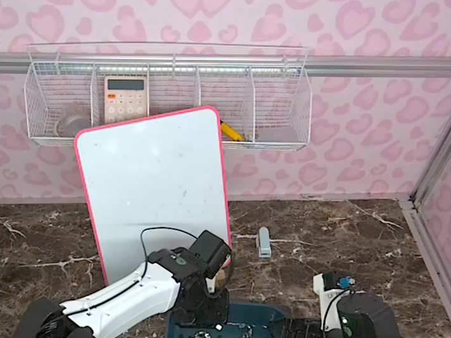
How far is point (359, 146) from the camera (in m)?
1.16
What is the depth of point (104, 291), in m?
0.60
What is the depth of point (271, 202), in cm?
123.3
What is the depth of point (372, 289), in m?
1.06
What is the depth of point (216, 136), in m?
0.92
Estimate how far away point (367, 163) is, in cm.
118.9
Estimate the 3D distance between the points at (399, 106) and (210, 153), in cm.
49.1
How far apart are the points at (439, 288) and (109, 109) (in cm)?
83.7
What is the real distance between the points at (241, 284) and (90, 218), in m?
0.38
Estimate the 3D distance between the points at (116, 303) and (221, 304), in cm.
29.5
